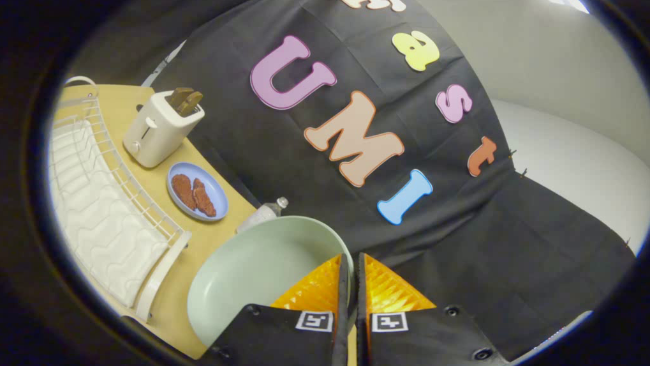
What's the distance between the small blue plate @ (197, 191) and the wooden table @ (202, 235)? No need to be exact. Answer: 152 millimeters
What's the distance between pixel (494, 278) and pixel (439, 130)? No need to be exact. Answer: 917 millimeters
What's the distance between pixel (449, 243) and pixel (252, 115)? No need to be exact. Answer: 1246 millimeters
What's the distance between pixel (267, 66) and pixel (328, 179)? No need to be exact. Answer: 592 millimeters
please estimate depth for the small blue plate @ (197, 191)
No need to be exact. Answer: 531 millimeters
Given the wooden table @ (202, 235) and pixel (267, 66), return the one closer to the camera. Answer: The wooden table @ (202, 235)
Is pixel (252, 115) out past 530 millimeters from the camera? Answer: Yes
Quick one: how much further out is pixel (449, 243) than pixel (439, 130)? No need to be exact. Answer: 158 millimeters
